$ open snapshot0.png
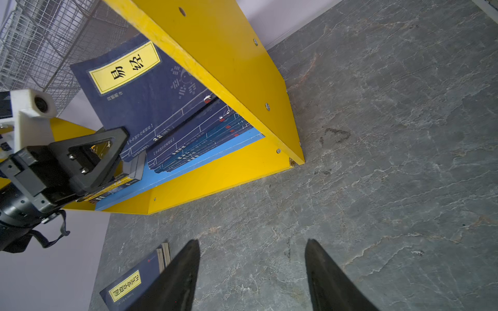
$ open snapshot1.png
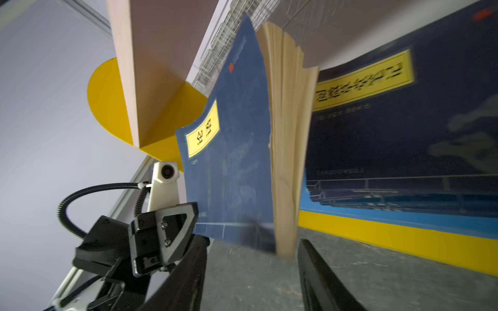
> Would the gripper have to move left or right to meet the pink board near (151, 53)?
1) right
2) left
2
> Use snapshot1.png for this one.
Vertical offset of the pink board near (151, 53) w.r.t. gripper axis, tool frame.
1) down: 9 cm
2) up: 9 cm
2
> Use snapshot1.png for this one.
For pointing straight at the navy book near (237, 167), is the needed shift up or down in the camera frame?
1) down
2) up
2
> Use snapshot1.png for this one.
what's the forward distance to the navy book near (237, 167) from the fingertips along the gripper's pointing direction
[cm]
4 cm
